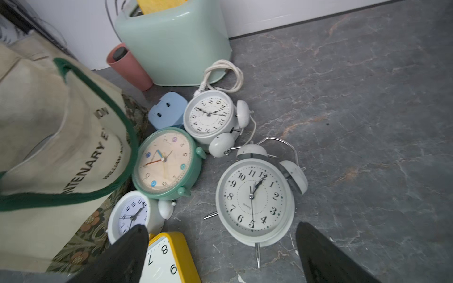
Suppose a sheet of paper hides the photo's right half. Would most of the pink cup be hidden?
no
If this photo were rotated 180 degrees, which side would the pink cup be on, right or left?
right
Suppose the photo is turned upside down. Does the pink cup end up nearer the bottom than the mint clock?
yes
